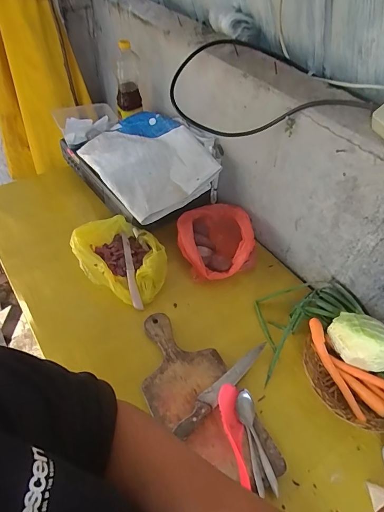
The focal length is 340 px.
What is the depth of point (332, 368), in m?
0.680
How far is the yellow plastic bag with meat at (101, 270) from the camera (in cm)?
83.6
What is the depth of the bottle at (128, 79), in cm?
100.1
